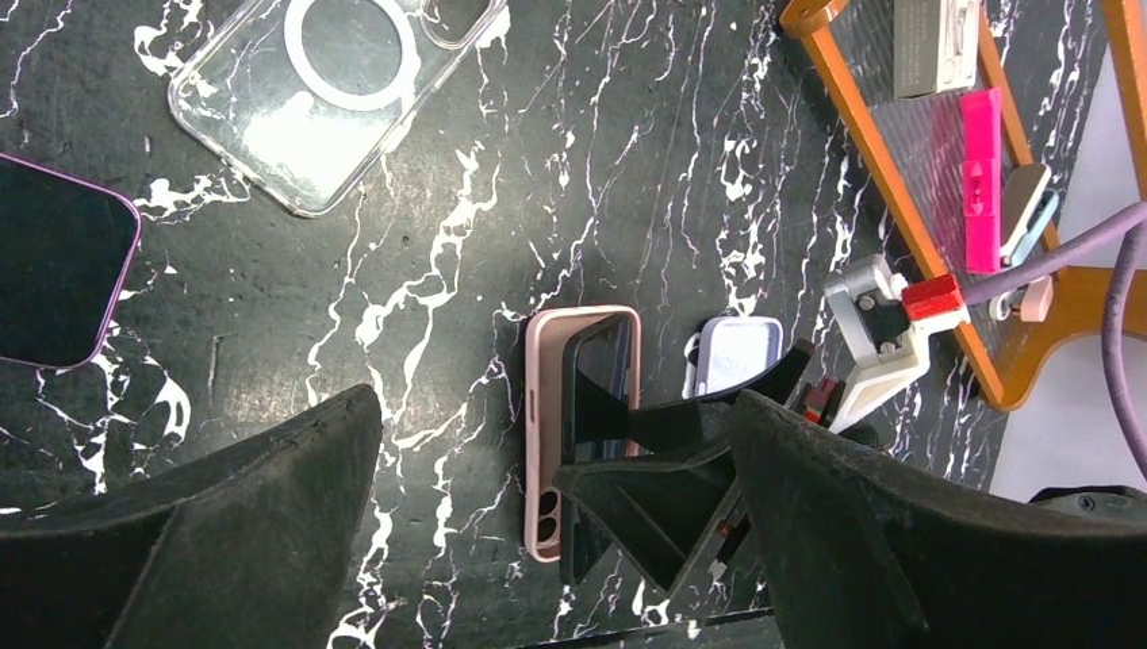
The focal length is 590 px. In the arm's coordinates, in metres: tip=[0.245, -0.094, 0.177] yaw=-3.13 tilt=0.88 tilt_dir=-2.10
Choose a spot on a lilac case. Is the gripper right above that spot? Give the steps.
Lilac case: pixel (102, 334)
Where the gripper would land: (380, 321)
Offset right in the picture ≈ -0.110 m
Offset up in the picture ≈ 0.003 m
Picture right, in the arm's axes = (cos(yaw), sin(yaw)) = (cos(-3.13), sin(-3.13)) = (-1.000, -0.012)
Picture up, in the arm's axes = (-sin(yaw), cos(yaw)) = (0.012, -1.000)
Move = offset right * picture right + offset up * picture up = -0.110 * (-1.000, -0.012) + 0.003 * (0.012, -1.000) = (0.110, -0.002) m
New position = tip + move = (0.245, -0.094) + (0.110, -0.002) = (0.355, -0.096) m
Length of the move = sqrt(0.110^2 + (-0.002)^2) = 0.110 m
Lined up (within 0.02 m)? 0.110 >= 0.02, so no
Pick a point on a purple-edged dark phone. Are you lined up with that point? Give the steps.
Purple-edged dark phone: pixel (69, 223)
Where the gripper would land: (380, 321)
Offset right in the picture ≈ -0.115 m
Offset up in the picture ≈ 0.045 m
Picture right, in the arm's axes = (cos(yaw), sin(yaw)) = (cos(-3.13), sin(-3.13)) = (-1.000, -0.012)
Picture up, in the arm's axes = (-sin(yaw), cos(yaw)) = (0.012, -1.000)
Move = offset right * picture right + offset up * picture up = -0.115 * (-1.000, -0.012) + 0.045 * (0.012, -1.000) = (0.116, -0.044) m
New position = tip + move = (0.245, -0.094) + (0.116, -0.044) = (0.361, -0.138) m
Length of the move = sqrt(0.116^2 + (-0.044)^2) = 0.124 m
Lined up (within 0.02 m)? 0.124 >= 0.02, so no
